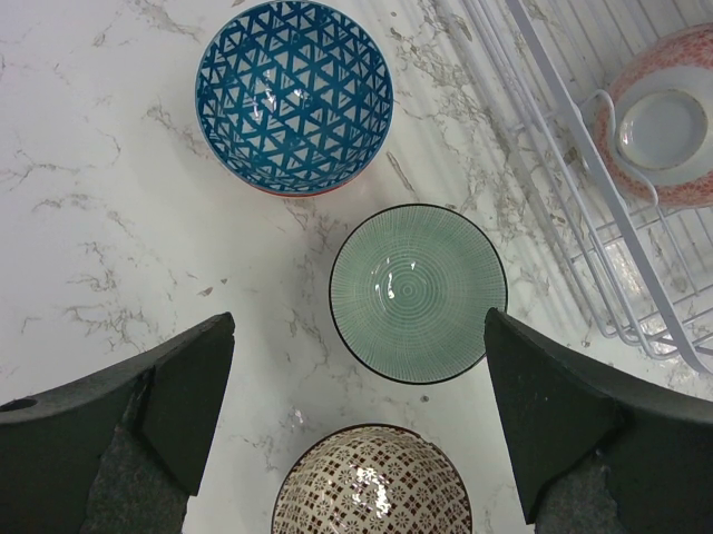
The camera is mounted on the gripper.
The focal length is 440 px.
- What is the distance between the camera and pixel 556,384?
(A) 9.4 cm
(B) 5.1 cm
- A
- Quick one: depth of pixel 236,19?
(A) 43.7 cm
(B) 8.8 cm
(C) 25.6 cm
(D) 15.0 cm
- C
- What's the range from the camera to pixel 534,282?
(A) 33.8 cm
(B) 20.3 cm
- A
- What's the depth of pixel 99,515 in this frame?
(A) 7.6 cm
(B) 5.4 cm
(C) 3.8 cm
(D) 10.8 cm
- A
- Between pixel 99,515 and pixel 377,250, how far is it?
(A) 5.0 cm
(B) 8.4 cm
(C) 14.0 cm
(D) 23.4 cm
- D
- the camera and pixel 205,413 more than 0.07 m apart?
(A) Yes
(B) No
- A
